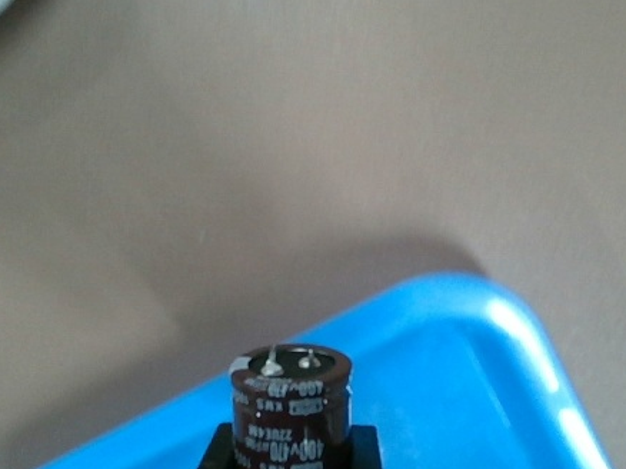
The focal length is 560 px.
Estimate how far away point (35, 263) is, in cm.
21.6
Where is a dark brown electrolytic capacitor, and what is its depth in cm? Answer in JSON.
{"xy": [289, 446], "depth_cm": 12.5}
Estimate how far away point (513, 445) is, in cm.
22.2
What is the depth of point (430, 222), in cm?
20.6
